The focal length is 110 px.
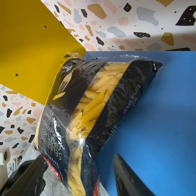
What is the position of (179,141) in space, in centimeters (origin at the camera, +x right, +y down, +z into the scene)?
(8.1, 4.1, 12.9)

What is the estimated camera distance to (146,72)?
0.492ft

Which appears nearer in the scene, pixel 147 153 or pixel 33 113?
pixel 147 153

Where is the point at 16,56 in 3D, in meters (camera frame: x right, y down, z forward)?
(-0.189, -0.092, 0.226)

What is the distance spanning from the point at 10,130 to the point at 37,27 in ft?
2.022

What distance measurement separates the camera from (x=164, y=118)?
14.5 cm

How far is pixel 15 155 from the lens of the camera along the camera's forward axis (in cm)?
63.1

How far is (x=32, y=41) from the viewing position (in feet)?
0.784

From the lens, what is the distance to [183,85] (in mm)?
149

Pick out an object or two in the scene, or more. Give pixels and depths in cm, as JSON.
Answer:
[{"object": "large black Barilla penne bag", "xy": [93, 110], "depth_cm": 13.6}]

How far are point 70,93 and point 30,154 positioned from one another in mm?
598

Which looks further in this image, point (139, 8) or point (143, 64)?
point (139, 8)

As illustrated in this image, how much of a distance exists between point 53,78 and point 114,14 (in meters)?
0.231

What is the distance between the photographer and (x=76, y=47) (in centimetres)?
31.3

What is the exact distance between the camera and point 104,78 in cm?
15.4

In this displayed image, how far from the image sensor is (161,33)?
0.983ft

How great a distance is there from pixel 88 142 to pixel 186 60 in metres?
0.154

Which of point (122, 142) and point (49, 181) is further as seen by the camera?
point (49, 181)
